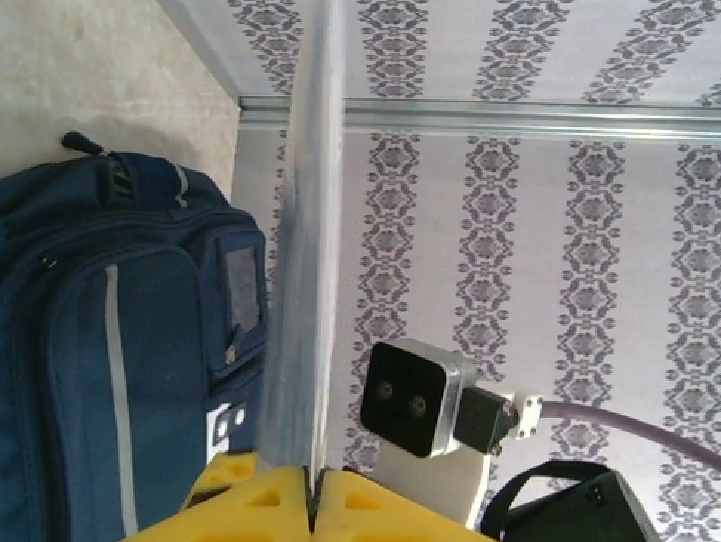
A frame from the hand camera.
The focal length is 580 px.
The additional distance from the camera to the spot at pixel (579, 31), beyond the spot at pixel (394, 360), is 374 mm.
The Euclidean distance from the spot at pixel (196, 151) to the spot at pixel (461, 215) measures 373 mm.
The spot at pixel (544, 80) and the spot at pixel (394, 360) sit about 593 mm from each other.
